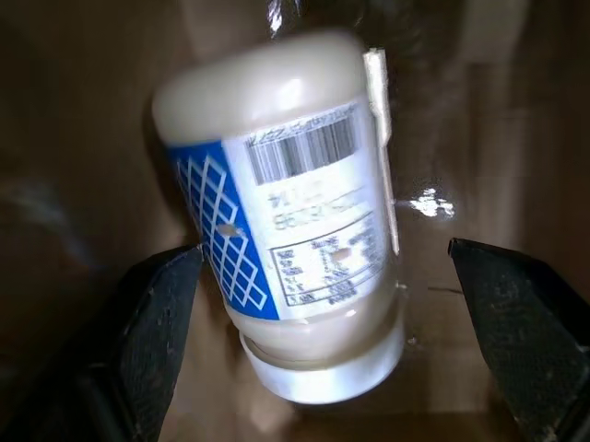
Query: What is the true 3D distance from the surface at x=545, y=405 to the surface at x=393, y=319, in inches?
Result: 1.9 in
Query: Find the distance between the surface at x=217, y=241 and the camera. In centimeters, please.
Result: 9.7 cm
